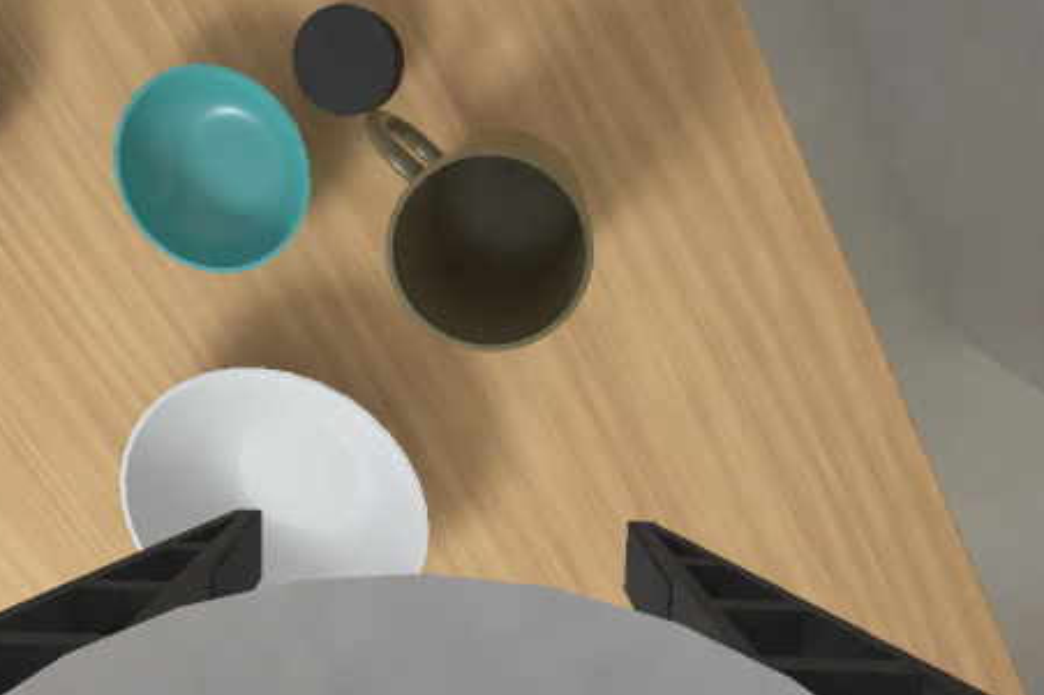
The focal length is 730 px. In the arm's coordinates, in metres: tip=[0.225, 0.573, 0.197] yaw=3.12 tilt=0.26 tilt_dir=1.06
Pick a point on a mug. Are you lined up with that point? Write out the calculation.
Mug: at (483, 234)
Where the gripper would land: (516, 243)
Offset right in the image ≈ -0.018 m
Offset up in the image ≈ 0.005 m
Image right, in the arm's axes = (cos(yaw), sin(yaw)) = (cos(3.12), sin(3.12)) = (-1.000, 0.022)
Image up, in the arm's axes = (-sin(yaw), cos(yaw)) = (-0.022, -1.000)
Move = offset right · image right + offset up · image up = -0.018 · (-1.000, 0.022) + 0.005 · (-0.022, -1.000) = (0.018, -0.005) m
Goal = tip + move = (0.225, 0.573) + (0.018, -0.005) = (0.243, 0.568) m
Length of the move = √(0.018² + (-0.005)²) = 0.019 m
Lined up (within 0.02 m)? 0.019 < 0.02, so yes
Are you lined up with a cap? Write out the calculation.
Cap: at (347, 61)
Where the gripper would land: (516, 243)
Offset right in the image ≈ -0.087 m
Offset up in the image ≈ 0.090 m
Image right, in the arm's axes = (cos(yaw), sin(yaw)) = (cos(3.12), sin(3.12)) = (-1.000, 0.022)
Image up, in the arm's axes = (-sin(yaw), cos(yaw)) = (-0.022, -1.000)
Move = offset right · image right + offset up · image up = -0.087 · (-1.000, 0.022) + 0.090 · (-0.022, -1.000) = (0.085, -0.092) m
Goal = tip + move = (0.225, 0.573) + (0.085, -0.092) = (0.310, 0.481) m
Length of the move = √(0.085² + (-0.092)²) = 0.125 m
Lined up (within 0.02 m)? 0.125 ≥ 0.02, so no
